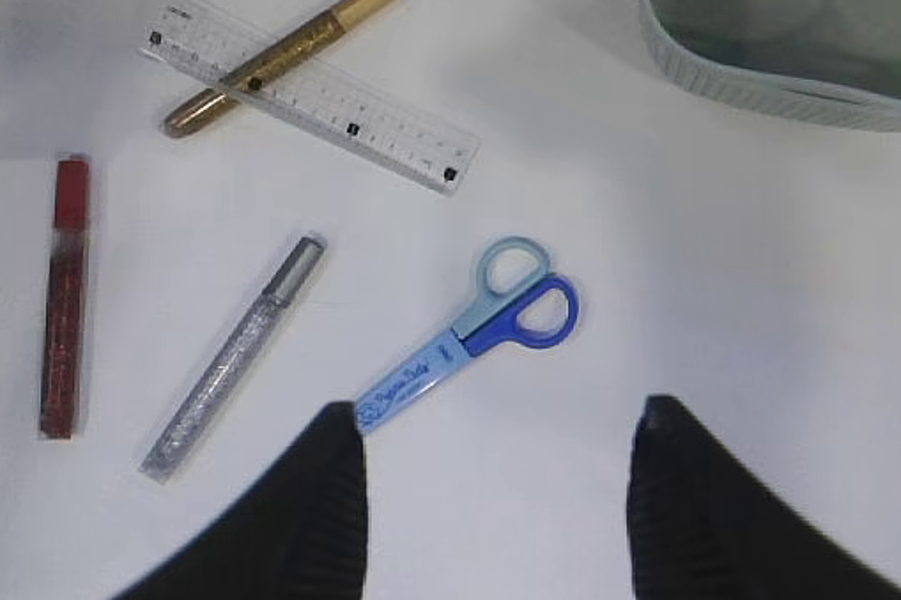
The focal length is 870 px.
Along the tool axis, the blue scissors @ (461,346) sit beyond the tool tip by 9.4 inches.
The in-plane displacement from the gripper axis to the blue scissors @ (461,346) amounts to 0.4 inches left and 5.2 inches down.
